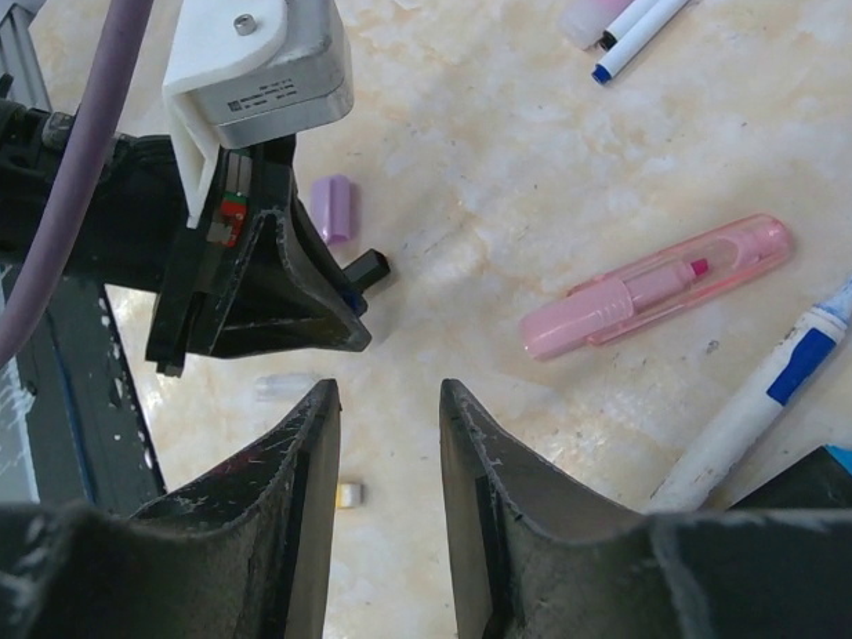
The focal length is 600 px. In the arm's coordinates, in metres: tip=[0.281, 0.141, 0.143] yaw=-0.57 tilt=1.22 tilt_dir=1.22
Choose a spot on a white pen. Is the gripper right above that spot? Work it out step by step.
White pen: at (757, 403)
Spot straight below the gripper: (551, 435)
Error right in the image ≈ 0.080 m
Error up in the image ≈ 0.006 m
Image right, in the arm's axes = (cos(yaw), sin(yaw)) = (cos(-0.57), sin(-0.57)) = (0.842, -0.540)
Image up, in the arm's axes = (-sin(yaw), cos(yaw)) = (0.540, 0.842)
Move = error right · image right + error up · image up = 0.080 · (0.842, -0.540) + 0.006 · (0.540, 0.842) = (0.071, -0.038) m
Target = tip + move = (0.281, 0.141) + (0.071, -0.038) = (0.352, 0.103) m
Distance to move = √(0.071² + (-0.038)²) = 0.081 m
Lined up (within 0.02 m)? 0.081 ≥ 0.02, so no
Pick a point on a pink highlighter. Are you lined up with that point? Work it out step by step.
Pink highlighter: at (729, 256)
Spot straight below the gripper: (551, 435)
Error right in the image ≈ 0.078 m
Error up in the image ≈ 0.063 m
Image right, in the arm's axes = (cos(yaw), sin(yaw)) = (cos(-0.57), sin(-0.57)) = (0.842, -0.540)
Image up, in the arm's axes = (-sin(yaw), cos(yaw)) = (0.540, 0.842)
Move = error right · image right + error up · image up = 0.078 · (0.842, -0.540) + 0.063 · (0.540, 0.842) = (0.100, 0.011) m
Target = tip + move = (0.281, 0.141) + (0.100, 0.011) = (0.381, 0.152) m
Distance to move = √(0.100² + 0.011²) = 0.101 m
Lined up (within 0.02 m)? 0.101 ≥ 0.02, so no
